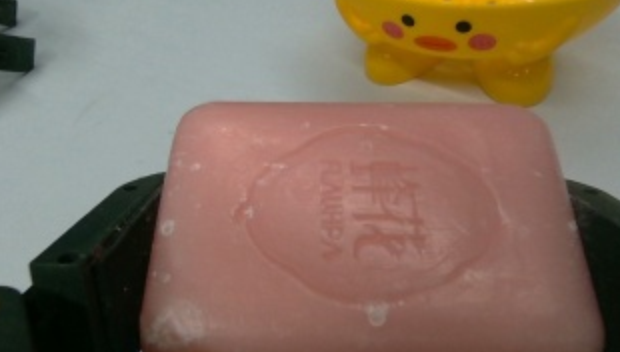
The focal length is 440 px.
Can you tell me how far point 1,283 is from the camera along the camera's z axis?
0.20m

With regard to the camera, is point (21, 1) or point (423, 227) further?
point (21, 1)

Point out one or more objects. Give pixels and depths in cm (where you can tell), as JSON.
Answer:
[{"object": "pink rectangular soap bar", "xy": [371, 243], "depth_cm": 7.4}, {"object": "yellow plastic duck-faced bowl", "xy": [489, 3]}]

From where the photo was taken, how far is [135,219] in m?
0.08

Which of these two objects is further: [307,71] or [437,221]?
[307,71]

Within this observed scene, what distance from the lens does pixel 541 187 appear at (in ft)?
0.26

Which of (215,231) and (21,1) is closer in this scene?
(215,231)

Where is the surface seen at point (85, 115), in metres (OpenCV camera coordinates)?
(-0.135, -0.037, 0.262)

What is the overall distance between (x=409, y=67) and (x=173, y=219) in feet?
0.53

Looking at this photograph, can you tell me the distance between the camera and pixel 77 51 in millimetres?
309

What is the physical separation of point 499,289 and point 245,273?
4.2cm

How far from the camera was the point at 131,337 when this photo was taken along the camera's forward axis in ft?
0.25

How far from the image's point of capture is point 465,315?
0.07 m

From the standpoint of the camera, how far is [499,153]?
83 millimetres

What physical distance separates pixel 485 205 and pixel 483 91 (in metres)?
0.14

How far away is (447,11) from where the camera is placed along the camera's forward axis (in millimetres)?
155

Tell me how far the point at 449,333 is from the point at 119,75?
27.1 cm

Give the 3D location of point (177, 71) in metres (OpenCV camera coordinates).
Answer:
(-0.081, -0.064, 0.266)
